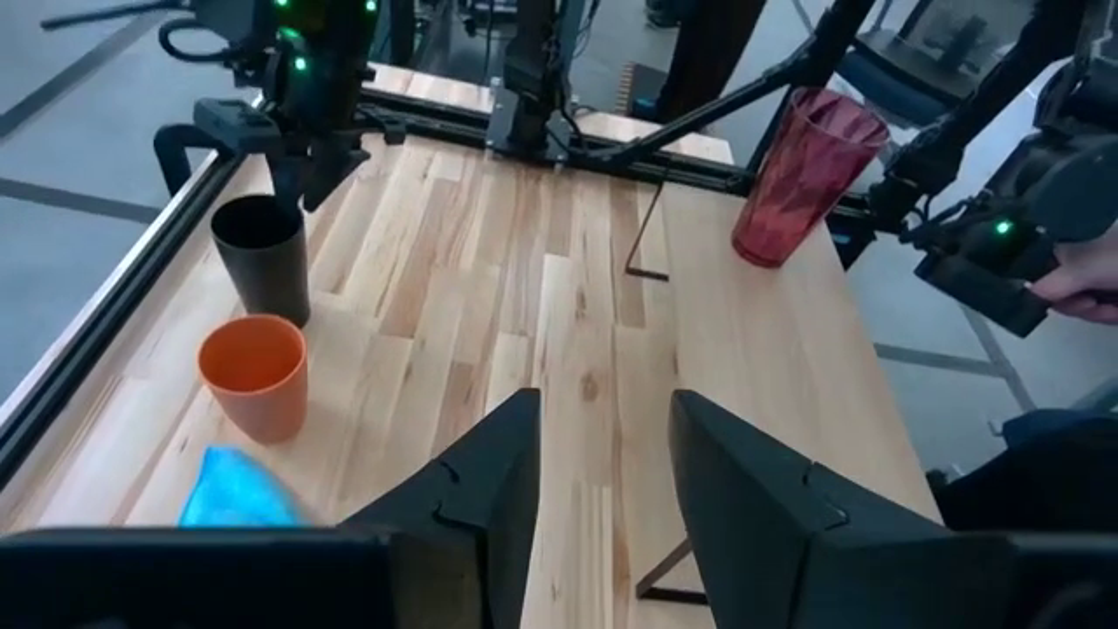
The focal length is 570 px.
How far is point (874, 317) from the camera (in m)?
2.244
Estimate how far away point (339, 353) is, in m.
0.582
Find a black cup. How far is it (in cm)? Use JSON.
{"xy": [257, 229], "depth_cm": 53.6}
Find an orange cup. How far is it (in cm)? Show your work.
Position in the image: (254, 350)
Edges: (252, 315), (252, 437)
Apparent size = 437 - 315 = 122 px
True size ~ 10.4 cm
Distance = focal length * true size / apparent size = 570 * 10.4 / 122 = 48.6 cm
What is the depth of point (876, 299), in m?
2.317
